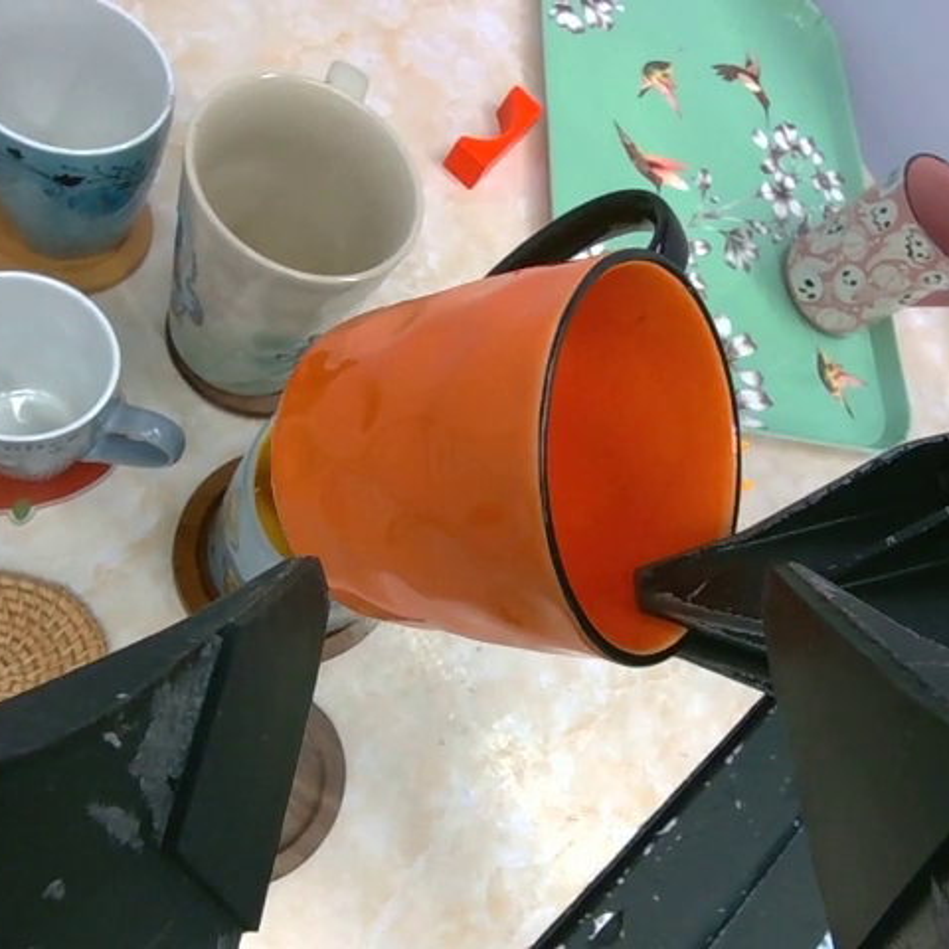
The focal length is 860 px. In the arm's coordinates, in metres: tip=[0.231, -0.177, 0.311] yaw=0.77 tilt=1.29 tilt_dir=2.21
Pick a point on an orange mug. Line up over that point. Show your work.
Orange mug: pixel (503, 443)
Where the gripper would land: (490, 611)
Gap right in the picture ~ -0.007 m
Gap up in the picture ~ 0.026 m
Picture right, in the arm's axes = (cos(yaw), sin(yaw)) = (cos(0.77), sin(0.77)) = (0.718, 0.696)
Picture up, in the arm's axes = (-sin(yaw), cos(yaw)) = (-0.696, 0.718)
Move = gap right * picture right + gap up * picture up = -0.007 * (0.718, 0.696) + 0.026 * (-0.696, 0.718) = (-0.023, 0.014) m
New position = tip + move = (0.231, -0.177) + (-0.023, 0.014) = (0.208, -0.163) m
Length of the move = sqrt((-0.023)**2 + 0.014**2) = 0.027 m
Lined up already (within 0.02 m)? 0.027 >= 0.02, so no
